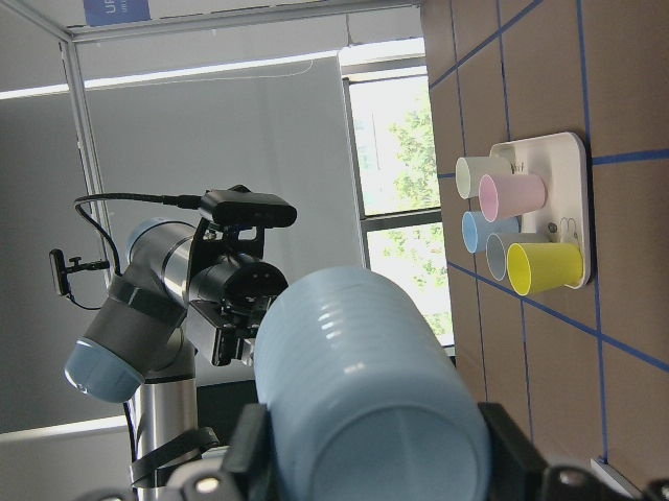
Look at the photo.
By my estimate, the point at 375,413 is 11.8 centimetres from the camera.
Checking the point at 229,238 against the point at 243,428, the one with less depth is the point at 243,428.
The point at 111,383 is at a depth of 46.5 centimetres.
Measured from the camera, the point at 605,92 is 58.2 centimetres away.
Measured from the camera, the closer of the point at 189,292 and the point at 648,248 is the point at 189,292.
